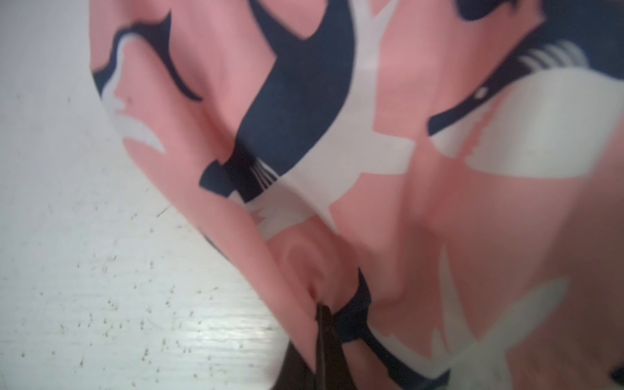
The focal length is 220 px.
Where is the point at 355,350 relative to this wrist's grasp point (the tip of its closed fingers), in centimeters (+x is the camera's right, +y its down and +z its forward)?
(1.9, 1.7, 0.5)

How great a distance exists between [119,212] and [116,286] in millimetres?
37

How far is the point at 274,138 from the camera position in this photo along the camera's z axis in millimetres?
108

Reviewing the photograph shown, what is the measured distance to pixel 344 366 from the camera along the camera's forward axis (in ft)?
0.205

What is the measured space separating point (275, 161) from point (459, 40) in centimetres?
9.9

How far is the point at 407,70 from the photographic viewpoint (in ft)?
0.335

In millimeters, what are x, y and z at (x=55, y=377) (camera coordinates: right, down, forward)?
(-137, 92, 117)

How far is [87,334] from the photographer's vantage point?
0.117 meters

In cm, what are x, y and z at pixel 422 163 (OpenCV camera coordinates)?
(5.1, -1.3, 10.1)

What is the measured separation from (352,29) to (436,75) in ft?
0.147

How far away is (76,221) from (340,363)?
0.516 ft

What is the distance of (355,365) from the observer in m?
0.099

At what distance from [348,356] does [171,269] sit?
0.098 metres

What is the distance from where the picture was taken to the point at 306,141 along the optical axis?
0.355ft

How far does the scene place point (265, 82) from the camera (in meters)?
0.106

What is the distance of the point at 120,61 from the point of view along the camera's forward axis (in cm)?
11.0

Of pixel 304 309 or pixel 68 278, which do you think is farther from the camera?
pixel 68 278

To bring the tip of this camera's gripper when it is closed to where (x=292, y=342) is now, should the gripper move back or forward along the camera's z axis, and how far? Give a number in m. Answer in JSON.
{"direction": "back", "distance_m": 0.023}

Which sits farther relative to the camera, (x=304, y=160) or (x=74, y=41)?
(x=74, y=41)

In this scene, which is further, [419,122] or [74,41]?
[74,41]

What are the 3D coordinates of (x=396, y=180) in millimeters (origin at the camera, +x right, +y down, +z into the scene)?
(40, -5, 102)

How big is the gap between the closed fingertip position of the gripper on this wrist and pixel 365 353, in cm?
3.0

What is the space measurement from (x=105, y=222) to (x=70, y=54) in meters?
0.097

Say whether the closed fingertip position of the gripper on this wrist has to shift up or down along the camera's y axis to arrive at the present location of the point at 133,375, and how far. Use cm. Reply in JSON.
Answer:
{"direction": "down", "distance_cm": 3.7}

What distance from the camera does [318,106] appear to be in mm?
108
